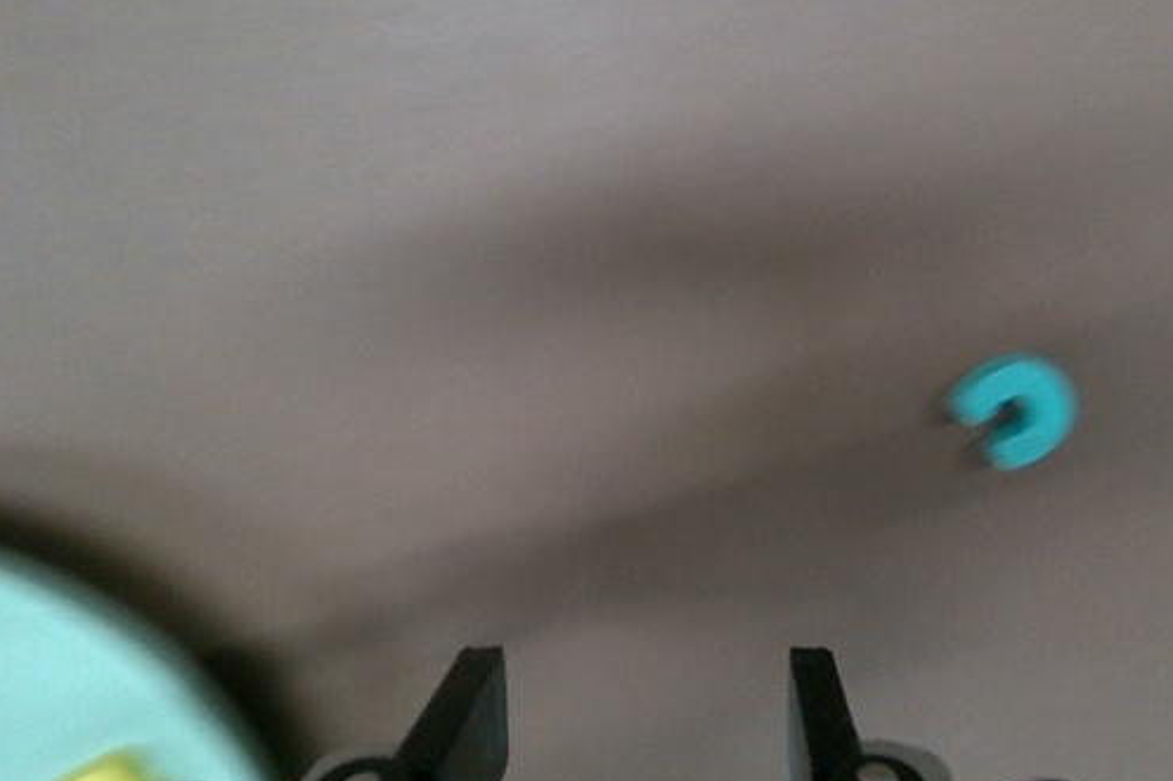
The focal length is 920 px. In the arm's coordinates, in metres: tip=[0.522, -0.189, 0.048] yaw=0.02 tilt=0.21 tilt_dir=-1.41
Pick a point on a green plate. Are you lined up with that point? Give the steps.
Green plate: at (36, 682)
Going straight down, the gripper lands at: (651, 540)
Error right in the picture ≈ -0.147 m
Error up in the picture ≈ -0.027 m
Picture right, in the arm's axes = (cos(yaw), sin(yaw)) = (cos(0.02), sin(0.02)) = (1.000, 0.020)
Picture up, in the arm's axes = (-sin(yaw), cos(yaw)) = (-0.020, 1.000)
Move = error right * picture right + error up * picture up = -0.147 * (1.000, 0.020) + (-0.027) * (-0.020, 1.000) = (-0.146, -0.030) m
New position = tip + move = (0.522, -0.189) + (-0.146, -0.030) = (0.376, -0.219) m
Length of the move = sqrt((-0.146)^2 + (-0.030)^2) = 0.149 m
Lined up (within 0.02 m)? 0.149 >= 0.02, so no
